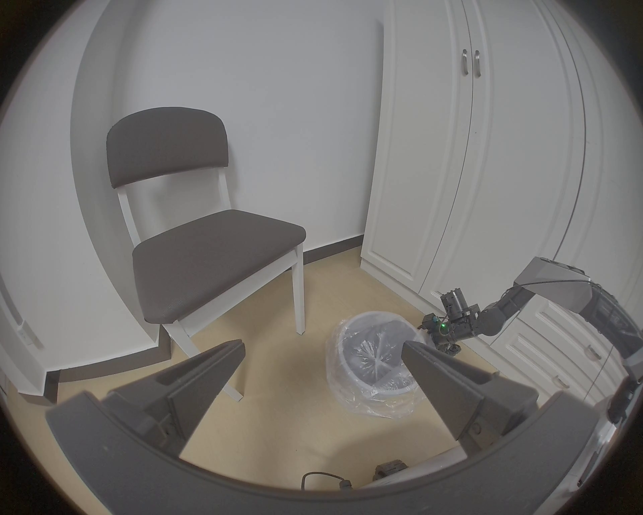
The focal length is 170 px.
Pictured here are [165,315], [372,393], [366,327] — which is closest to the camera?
[165,315]

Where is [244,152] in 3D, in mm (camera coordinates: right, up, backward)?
(-307, 423, -596)

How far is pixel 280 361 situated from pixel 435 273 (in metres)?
0.708

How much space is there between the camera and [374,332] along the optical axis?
0.458m

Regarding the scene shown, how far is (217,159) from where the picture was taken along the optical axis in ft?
1.581

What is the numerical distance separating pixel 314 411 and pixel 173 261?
548mm

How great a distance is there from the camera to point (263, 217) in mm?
499

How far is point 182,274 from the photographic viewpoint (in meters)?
0.254

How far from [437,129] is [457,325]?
65.0cm

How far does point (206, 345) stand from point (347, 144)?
1173 millimetres

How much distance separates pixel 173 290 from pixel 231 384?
17.48 inches

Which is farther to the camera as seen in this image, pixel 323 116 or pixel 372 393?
pixel 323 116

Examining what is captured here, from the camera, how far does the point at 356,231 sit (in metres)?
1.226

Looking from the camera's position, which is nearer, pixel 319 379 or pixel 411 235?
pixel 319 379

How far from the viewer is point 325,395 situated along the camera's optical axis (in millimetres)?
459

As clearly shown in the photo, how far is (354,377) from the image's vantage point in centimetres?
31.1

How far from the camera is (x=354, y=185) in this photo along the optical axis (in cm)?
101.4

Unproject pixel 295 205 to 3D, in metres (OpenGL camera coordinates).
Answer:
(-0.128, 0.269, -0.851)

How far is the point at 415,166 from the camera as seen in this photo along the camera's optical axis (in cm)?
59.1

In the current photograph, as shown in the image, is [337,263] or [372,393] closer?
[372,393]

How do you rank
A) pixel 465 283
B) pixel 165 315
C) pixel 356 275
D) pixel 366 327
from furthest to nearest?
pixel 356 275, pixel 465 283, pixel 366 327, pixel 165 315

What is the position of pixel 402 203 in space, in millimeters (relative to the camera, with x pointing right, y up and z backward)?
(356, 239, -696)

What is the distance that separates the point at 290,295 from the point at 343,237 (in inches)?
21.83
